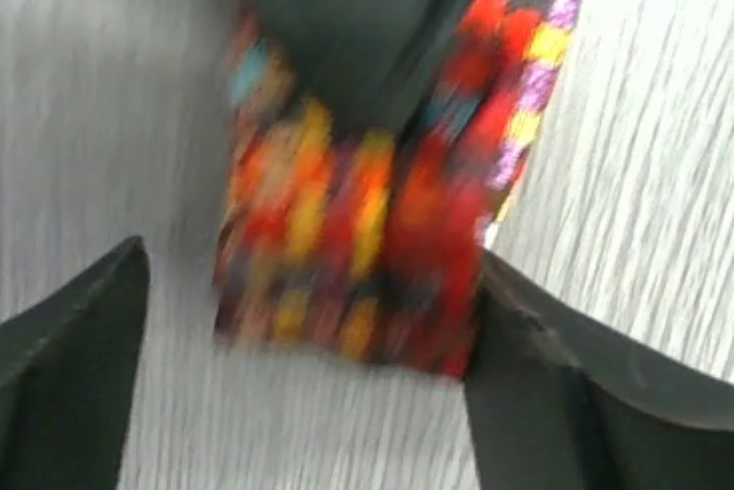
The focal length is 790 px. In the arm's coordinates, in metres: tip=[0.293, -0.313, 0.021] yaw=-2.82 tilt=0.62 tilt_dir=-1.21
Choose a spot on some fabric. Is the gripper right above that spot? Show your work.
Fabric: pixel (351, 235)
Going straight down, the gripper lands at: (307, 257)
Error right in the picture ~ 0.008 m
Error up in the picture ~ 0.014 m
Picture right, in the arm's axes = (cos(yaw), sin(yaw)) = (cos(-2.82), sin(-2.82)) = (-0.949, -0.316)
Picture up, in the arm's axes = (-sin(yaw), cos(yaw)) = (0.316, -0.949)
Move = error right * picture right + error up * picture up = 0.008 * (-0.949, -0.316) + 0.014 * (0.316, -0.949) = (-0.003, -0.016) m
Target = tip + move = (0.293, -0.313) + (-0.003, -0.016) = (0.290, -0.329) m
Distance to move = sqrt((-0.003)**2 + (-0.016)**2) = 0.016 m
Lined up (within 0.02 m)? 0.016 < 0.02, so yes
